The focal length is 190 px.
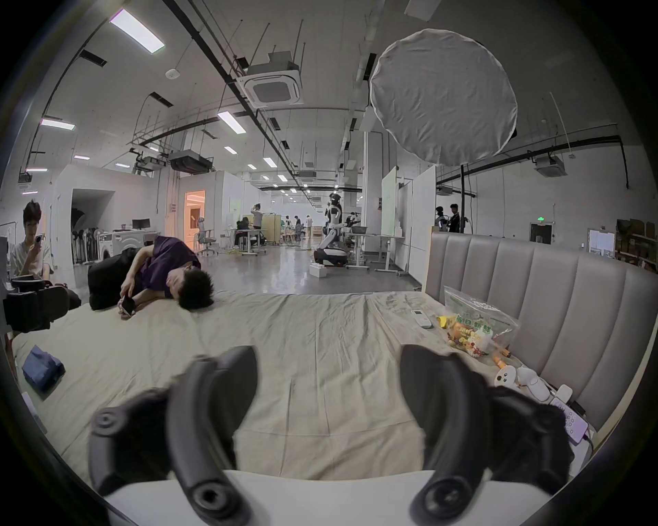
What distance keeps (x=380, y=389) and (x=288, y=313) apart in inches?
19.16

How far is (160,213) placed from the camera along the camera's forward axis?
5151 mm

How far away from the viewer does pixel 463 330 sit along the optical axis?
1.501 ft

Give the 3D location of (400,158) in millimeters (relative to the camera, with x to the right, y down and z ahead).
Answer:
(2354, -3491, 5611)

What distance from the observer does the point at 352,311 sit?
0.80 meters

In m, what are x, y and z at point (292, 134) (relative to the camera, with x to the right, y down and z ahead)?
(-1.432, -4.969, 6.346)

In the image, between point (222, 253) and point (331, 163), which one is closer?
point (222, 253)

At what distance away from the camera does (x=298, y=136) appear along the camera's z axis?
6.37 metres

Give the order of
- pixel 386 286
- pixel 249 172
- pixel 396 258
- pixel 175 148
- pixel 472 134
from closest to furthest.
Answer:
pixel 472 134, pixel 386 286, pixel 396 258, pixel 175 148, pixel 249 172

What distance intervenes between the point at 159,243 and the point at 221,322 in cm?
64.3

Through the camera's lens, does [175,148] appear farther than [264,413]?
Yes

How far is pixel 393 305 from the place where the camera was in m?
0.87

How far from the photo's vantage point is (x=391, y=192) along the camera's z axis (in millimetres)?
3879

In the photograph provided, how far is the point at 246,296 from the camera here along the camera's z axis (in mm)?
913

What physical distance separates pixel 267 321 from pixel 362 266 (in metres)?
3.37

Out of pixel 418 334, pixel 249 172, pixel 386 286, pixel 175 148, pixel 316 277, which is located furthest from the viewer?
pixel 249 172

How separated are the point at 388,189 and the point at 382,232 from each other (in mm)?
1001

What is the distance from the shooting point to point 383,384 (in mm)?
389

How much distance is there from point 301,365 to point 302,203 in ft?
23.12

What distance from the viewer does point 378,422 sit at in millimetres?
282

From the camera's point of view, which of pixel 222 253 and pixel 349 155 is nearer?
pixel 222 253

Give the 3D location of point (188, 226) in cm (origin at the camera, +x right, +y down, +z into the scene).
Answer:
(-533.4, -137.4, 603.6)

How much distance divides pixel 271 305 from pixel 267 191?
7071 mm
